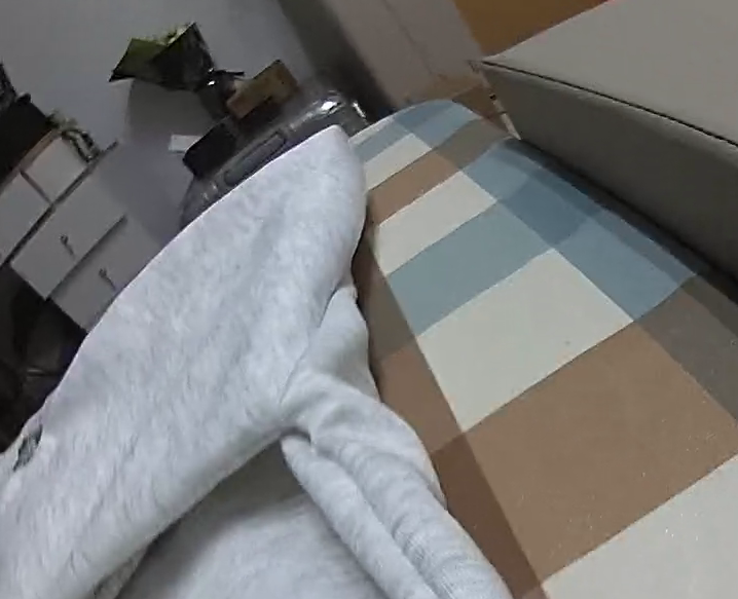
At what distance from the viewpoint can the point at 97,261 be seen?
165.6 cm

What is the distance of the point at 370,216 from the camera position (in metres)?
0.371

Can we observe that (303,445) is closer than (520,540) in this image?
No

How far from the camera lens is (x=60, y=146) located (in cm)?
157.4

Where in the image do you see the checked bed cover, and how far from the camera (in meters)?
(712, 498), 0.127 meters

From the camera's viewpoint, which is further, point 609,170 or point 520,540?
point 609,170

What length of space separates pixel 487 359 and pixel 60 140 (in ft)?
5.610

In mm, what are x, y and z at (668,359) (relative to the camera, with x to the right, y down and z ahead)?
(85, 14, 168)

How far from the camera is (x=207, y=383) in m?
0.244

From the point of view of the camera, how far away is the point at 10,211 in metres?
1.546

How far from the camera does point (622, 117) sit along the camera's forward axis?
19.5 cm

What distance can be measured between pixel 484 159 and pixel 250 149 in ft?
3.831

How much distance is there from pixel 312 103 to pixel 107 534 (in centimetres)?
133.8

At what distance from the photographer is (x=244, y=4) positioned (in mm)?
1839

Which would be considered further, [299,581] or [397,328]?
[397,328]

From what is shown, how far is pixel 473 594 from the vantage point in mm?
116

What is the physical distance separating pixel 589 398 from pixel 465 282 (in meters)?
0.094

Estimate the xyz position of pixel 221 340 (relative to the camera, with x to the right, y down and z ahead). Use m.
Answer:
(-0.062, 0.015, 0.264)
